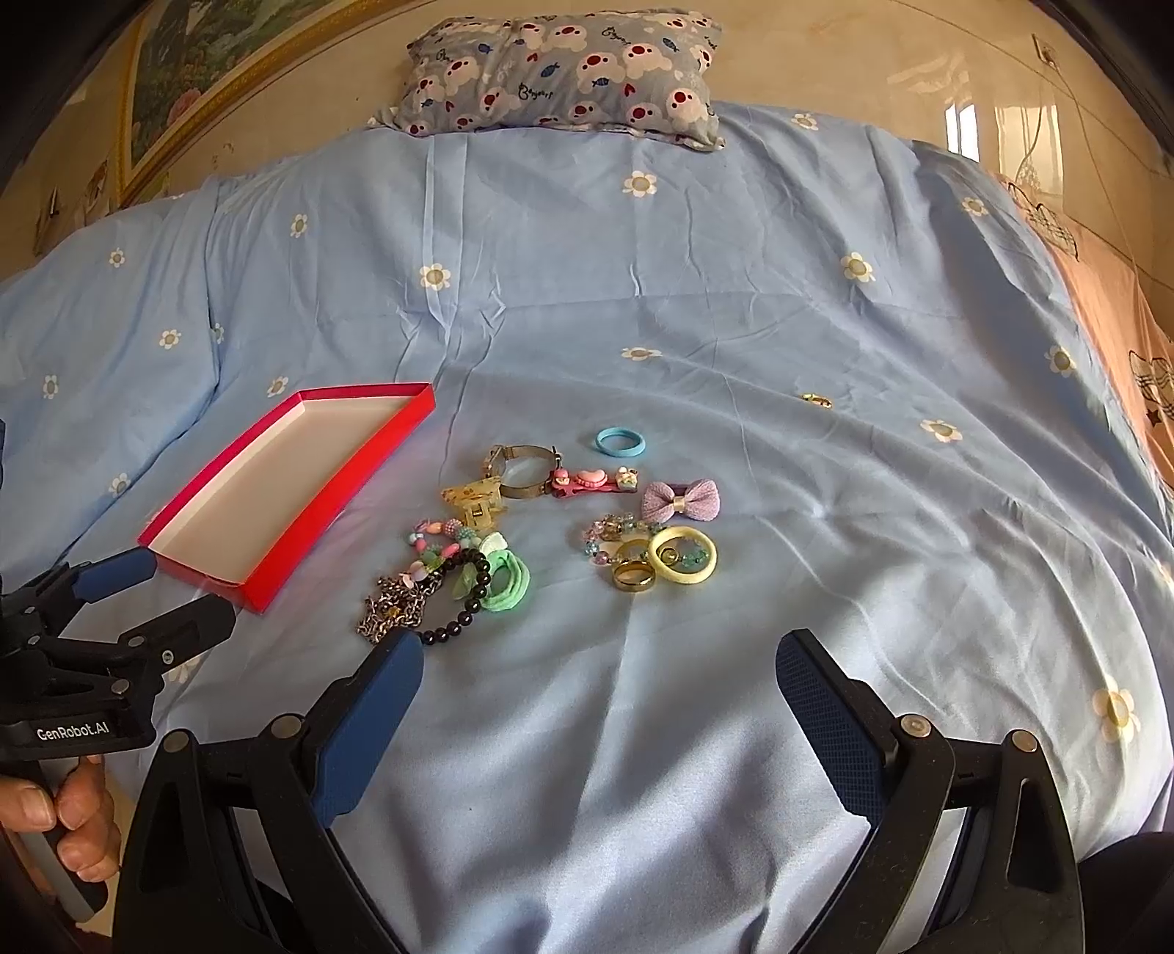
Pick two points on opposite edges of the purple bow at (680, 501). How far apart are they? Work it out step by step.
Real span ≈ 4.8 cm
Edge pixels: (642, 503), (719, 499)
Span in pixels = √((719 − 642)² + (503 − 499)²) = 77 px
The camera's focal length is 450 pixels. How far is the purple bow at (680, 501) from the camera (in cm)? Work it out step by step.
Distance from the camera = focal length × real span ÷ span in pixels = 450 × 4.8 ÷ 77 = 28.1 cm
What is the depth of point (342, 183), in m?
0.514
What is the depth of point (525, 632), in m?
0.207
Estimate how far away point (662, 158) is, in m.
0.511
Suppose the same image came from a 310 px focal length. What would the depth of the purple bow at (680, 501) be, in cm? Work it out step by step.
Distance from the camera = focal length × real span ÷ span in pixels = 310 × 4.8 ÷ 77 = 19.3 cm
